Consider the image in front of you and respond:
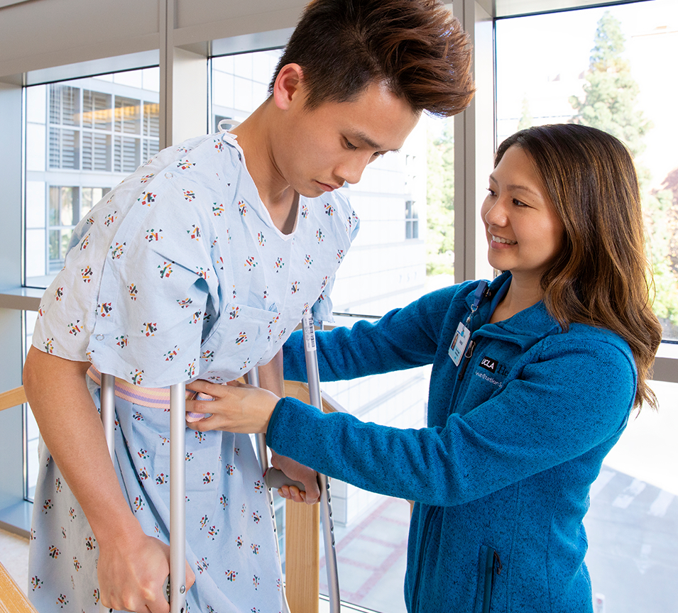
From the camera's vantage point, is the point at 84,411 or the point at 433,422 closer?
the point at 84,411

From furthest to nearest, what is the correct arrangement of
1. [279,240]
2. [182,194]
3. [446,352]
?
[446,352], [279,240], [182,194]

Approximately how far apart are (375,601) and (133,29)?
254 centimetres

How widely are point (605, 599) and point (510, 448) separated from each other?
139 cm

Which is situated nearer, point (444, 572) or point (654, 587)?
point (444, 572)

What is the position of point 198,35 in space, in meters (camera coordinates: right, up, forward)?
(-0.53, 1.03, 2.35)

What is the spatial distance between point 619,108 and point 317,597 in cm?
172

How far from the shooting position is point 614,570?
208 cm

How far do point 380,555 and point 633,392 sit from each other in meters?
1.73

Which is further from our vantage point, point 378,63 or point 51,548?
point 51,548

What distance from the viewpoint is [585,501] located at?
48.5 inches

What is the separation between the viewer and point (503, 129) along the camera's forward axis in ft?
6.82

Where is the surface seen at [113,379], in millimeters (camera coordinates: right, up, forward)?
(-378, -123, 1039)

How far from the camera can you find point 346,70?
940 millimetres

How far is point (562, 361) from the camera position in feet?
3.62

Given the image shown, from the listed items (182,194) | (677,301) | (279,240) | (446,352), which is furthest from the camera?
(677,301)

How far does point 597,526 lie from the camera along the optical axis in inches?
82.7

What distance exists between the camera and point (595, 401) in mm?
1084

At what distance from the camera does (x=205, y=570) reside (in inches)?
46.4

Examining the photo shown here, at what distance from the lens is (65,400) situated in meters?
0.93

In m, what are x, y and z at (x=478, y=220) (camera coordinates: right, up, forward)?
(0.43, 0.27, 1.92)

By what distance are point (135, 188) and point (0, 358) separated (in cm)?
285

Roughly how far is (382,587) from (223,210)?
2.05 meters
